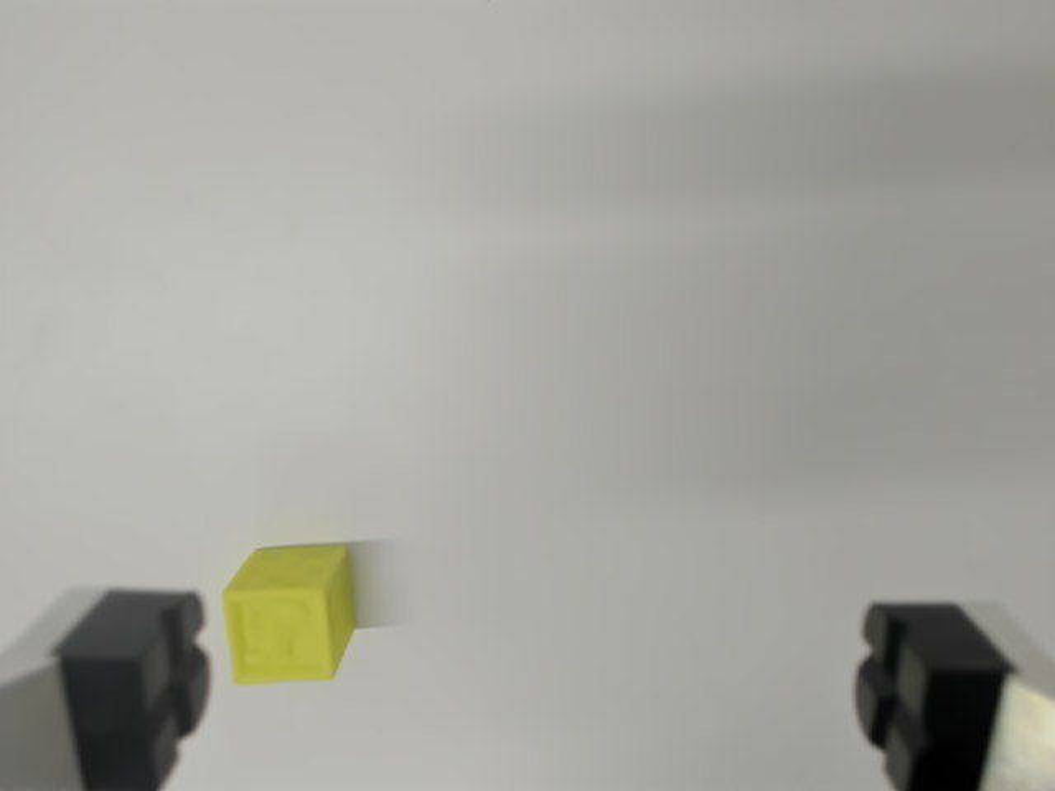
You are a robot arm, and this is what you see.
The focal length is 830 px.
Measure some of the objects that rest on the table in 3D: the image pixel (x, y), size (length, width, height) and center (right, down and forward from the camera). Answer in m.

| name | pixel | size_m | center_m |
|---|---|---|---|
| yellow cube | [289, 612] | [0.059, 0.058, 0.050] | [-0.130, 0.119, 0.472] |

